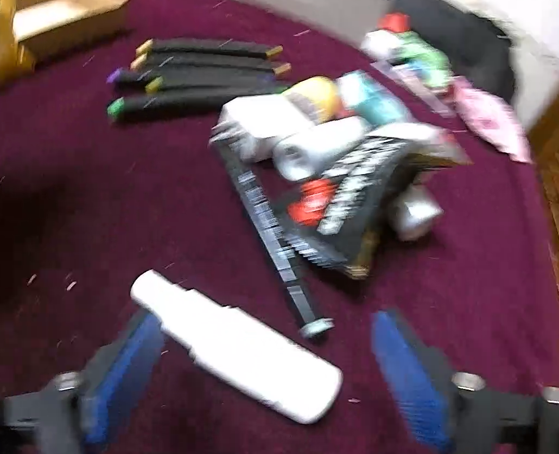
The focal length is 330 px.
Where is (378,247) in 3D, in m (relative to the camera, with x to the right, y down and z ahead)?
(0.066, 0.014, 0.217)

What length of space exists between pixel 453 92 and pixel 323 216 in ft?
1.27

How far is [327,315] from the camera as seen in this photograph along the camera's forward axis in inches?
6.90

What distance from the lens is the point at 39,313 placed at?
126 mm

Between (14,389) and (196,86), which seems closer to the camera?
(14,389)

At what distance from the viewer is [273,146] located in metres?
0.22

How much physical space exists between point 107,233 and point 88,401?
119 mm

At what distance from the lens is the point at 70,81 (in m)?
0.23

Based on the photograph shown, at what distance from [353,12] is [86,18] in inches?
14.44

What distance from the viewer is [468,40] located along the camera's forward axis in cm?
113.1

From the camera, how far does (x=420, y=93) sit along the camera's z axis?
41.4 cm

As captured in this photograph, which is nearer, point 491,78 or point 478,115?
point 478,115

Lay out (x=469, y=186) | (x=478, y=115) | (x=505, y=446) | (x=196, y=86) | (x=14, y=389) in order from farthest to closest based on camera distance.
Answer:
(x=478, y=115) > (x=469, y=186) > (x=196, y=86) > (x=505, y=446) > (x=14, y=389)

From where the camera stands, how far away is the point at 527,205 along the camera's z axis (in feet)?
1.09

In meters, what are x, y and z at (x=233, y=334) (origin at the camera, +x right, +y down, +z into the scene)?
(-0.020, 0.046, 0.138)

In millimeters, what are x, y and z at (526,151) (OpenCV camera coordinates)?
(391, -119, 413)

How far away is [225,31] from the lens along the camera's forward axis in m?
0.36

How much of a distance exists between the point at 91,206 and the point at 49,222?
27mm

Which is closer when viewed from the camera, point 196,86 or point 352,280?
point 352,280

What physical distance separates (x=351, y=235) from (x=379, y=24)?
0.41 metres

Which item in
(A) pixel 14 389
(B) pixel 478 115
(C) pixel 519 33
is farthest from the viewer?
(C) pixel 519 33

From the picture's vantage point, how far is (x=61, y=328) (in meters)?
0.13

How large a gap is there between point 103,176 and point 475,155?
0.40 metres
